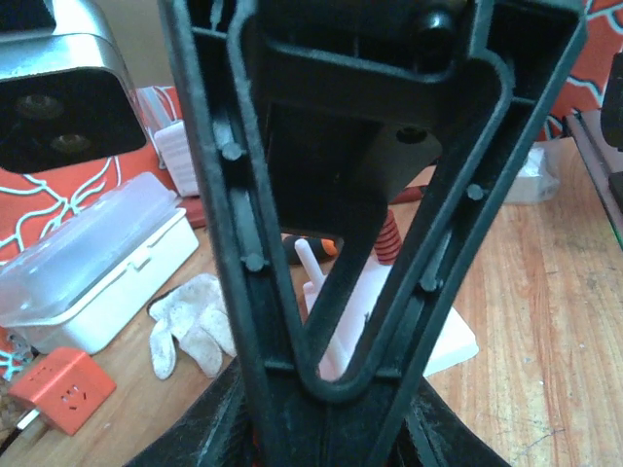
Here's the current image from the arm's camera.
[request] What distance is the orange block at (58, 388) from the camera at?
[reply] 361 millimeters
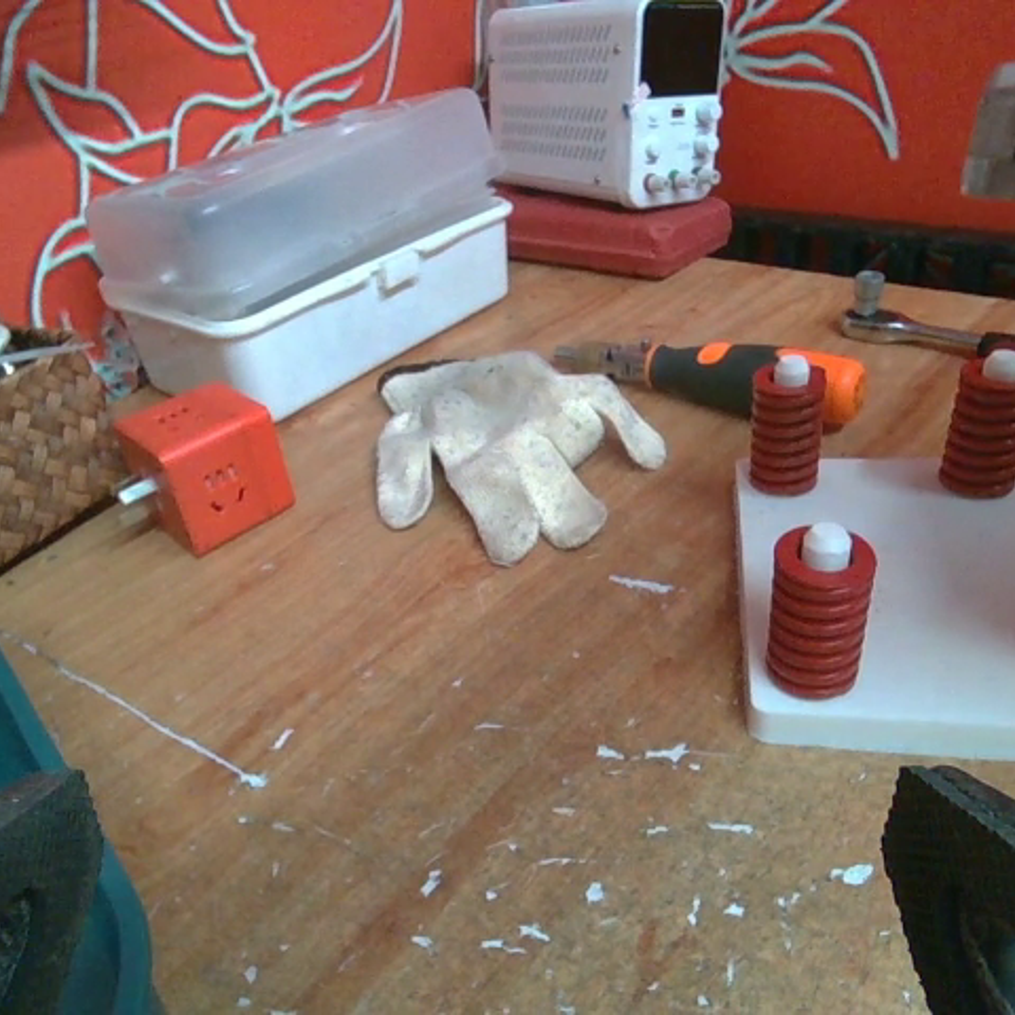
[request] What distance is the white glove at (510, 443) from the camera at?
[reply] 409 millimeters
